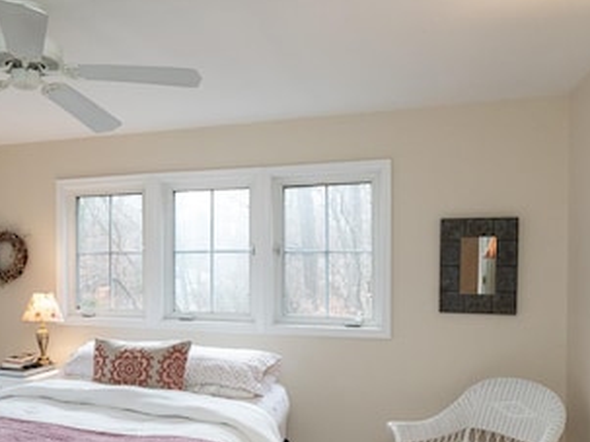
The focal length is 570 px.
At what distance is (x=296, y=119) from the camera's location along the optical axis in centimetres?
393

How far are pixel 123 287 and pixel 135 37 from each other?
226 centimetres

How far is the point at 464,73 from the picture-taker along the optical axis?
3146mm

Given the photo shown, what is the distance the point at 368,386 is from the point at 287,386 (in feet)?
1.75

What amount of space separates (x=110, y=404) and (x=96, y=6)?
193 cm

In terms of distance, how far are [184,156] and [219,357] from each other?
1508 millimetres

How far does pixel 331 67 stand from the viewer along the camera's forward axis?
9.66 ft

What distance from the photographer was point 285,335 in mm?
3803

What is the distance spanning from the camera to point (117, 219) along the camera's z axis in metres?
4.22

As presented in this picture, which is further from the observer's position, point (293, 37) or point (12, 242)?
point (12, 242)

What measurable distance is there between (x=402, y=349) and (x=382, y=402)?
14.2 inches

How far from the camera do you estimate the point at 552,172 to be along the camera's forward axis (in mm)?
3591

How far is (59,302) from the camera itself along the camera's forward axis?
13.6ft

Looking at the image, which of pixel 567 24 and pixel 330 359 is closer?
pixel 567 24

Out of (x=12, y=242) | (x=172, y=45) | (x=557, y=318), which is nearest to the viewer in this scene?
(x=172, y=45)

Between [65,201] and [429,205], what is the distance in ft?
8.72

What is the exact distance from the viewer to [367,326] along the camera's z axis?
12.4ft

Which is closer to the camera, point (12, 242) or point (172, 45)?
point (172, 45)

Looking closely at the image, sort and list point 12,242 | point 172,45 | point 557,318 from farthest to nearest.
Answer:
point 12,242 > point 557,318 > point 172,45

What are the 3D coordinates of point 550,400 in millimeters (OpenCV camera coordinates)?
(1294, 941, 3099)

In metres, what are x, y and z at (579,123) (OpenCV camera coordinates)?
(1.49, -0.50, 3.40)

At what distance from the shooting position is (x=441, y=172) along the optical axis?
3716mm

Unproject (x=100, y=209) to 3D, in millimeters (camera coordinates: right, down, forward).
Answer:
(-1528, -91, 4261)
